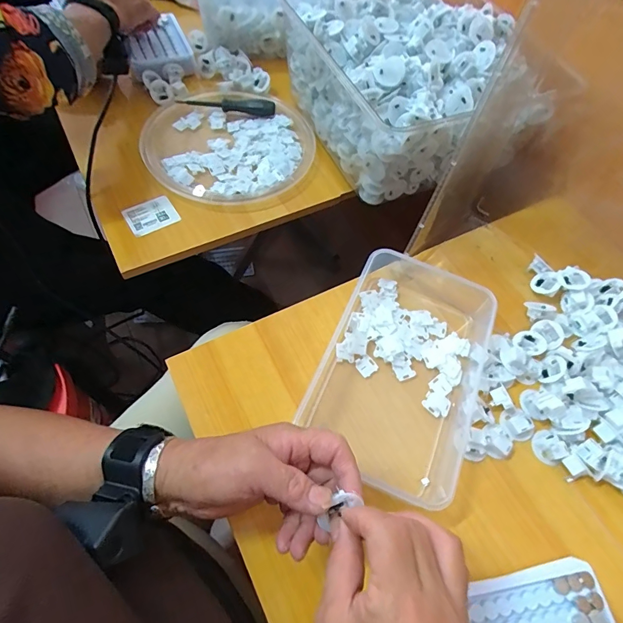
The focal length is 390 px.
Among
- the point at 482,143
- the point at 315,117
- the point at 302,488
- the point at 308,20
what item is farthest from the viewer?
the point at 315,117

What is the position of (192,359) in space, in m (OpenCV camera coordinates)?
(-0.123, 0.050, 0.405)

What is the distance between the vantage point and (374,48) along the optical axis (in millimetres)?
490

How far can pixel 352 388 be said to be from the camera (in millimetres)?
407

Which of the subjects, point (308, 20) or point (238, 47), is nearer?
point (308, 20)

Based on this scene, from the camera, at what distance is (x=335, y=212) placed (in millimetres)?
896

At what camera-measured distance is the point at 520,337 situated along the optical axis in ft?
1.428

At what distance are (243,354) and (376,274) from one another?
18.9cm

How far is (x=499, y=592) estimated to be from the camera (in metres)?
0.312

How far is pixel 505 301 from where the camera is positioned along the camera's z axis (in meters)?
0.478

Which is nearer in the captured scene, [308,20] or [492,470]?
[492,470]

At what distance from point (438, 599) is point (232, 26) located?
79.2 cm

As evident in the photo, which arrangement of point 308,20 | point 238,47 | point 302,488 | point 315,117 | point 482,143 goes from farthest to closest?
point 238,47 → point 315,117 → point 308,20 → point 482,143 → point 302,488

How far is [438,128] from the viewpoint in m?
0.427

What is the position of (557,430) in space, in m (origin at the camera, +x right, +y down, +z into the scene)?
(0.241, 0.117, 0.382)

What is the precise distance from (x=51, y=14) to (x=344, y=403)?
0.502 metres

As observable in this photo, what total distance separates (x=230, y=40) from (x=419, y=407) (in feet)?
2.203

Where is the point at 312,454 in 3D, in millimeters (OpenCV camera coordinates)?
(1, 100, 273)

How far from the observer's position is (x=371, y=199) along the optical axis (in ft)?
1.714

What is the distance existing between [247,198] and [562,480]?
46.8cm

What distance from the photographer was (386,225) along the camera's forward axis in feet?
3.121

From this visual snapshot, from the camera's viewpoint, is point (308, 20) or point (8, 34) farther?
point (308, 20)

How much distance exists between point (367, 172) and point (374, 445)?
322mm
